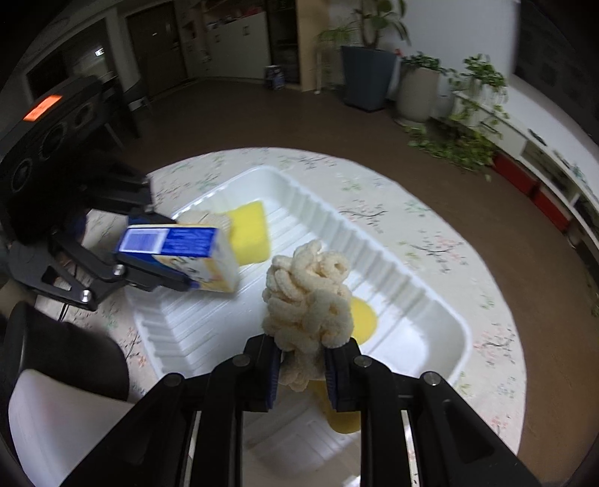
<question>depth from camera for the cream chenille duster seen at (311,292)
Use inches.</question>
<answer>4.0 inches, roughly.</answer>
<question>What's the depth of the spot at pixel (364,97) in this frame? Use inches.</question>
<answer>Estimated at 53.8 inches.</answer>
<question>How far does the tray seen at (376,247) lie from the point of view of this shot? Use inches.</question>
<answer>It's 7.0 inches away.</answer>
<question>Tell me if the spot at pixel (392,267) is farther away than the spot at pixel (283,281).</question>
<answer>yes</answer>
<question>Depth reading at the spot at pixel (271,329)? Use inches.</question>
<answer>About 3.9 inches from the camera.</answer>
